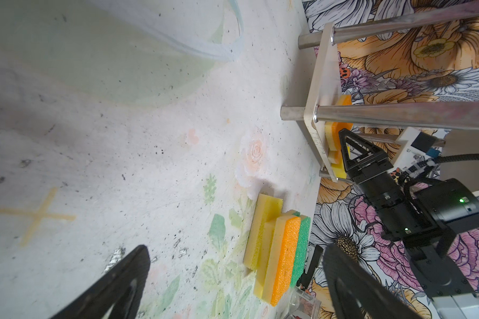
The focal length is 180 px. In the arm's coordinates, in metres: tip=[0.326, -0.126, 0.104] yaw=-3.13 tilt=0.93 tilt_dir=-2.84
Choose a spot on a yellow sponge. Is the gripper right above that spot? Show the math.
Yellow sponge: pixel (268, 209)
Where the gripper would land: (148, 200)
Offset right in the image ≈ 0.184 m
Offset up in the image ≈ -0.086 m
Image right, in the arm's axes = (cos(yaw), sin(yaw)) = (cos(-3.13), sin(-3.13)) = (-1.000, -0.012)
Image up, in the arm's axes = (-sin(yaw), cos(yaw)) = (0.012, -1.000)
Move = offset right × image right + offset up × image up = 0.184 × (-1.000, -0.012) + (-0.086) × (0.012, -1.000) = (-0.185, 0.084) m
Target = tip + move = (0.326, -0.126) + (-0.185, 0.084) = (0.141, -0.042) m
Length of the move = √((-0.185)² + 0.084²) = 0.203 m
Lined up (within 0.02 m)? 0.203 ≥ 0.02, so no
